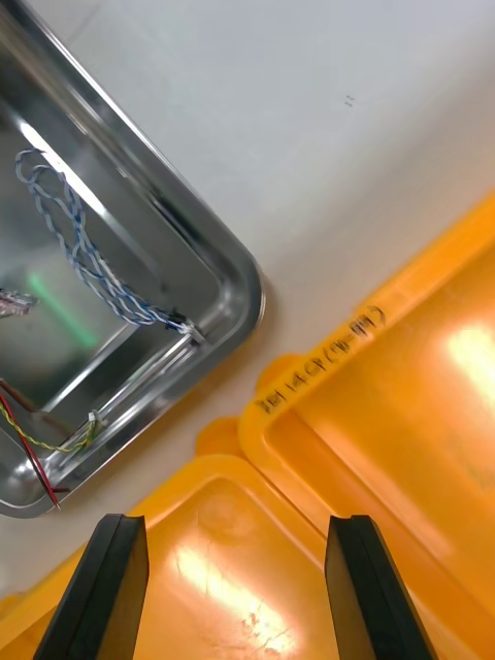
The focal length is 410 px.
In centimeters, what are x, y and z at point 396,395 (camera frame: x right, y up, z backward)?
(10.5, -4.4, -27.0)

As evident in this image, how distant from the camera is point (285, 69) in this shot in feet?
0.768

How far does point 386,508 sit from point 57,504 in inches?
9.10

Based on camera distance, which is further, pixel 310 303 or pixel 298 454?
pixel 310 303

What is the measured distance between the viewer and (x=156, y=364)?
0.280 meters

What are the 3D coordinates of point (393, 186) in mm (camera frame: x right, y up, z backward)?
(93, 86, -243)

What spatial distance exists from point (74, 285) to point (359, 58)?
22.3 centimetres

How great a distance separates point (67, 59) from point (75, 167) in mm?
60

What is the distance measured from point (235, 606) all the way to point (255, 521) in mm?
82

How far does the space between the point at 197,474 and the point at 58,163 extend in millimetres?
209

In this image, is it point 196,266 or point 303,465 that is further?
point 196,266

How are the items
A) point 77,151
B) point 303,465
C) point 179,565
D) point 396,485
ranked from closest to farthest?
point 303,465
point 77,151
point 396,485
point 179,565

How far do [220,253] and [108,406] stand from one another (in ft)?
0.462

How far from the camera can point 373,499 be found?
11.14 inches

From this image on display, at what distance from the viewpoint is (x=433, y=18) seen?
8.71 inches

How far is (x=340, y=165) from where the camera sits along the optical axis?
0.799 feet

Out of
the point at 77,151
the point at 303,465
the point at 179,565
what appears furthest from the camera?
the point at 179,565

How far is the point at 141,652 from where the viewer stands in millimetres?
340

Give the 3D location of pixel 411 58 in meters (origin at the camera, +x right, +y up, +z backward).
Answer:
(0.098, 0.153, -0.227)

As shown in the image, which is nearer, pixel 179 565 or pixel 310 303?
pixel 310 303

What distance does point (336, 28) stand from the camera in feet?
0.745

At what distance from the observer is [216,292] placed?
0.266m

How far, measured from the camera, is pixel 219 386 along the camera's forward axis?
282 mm
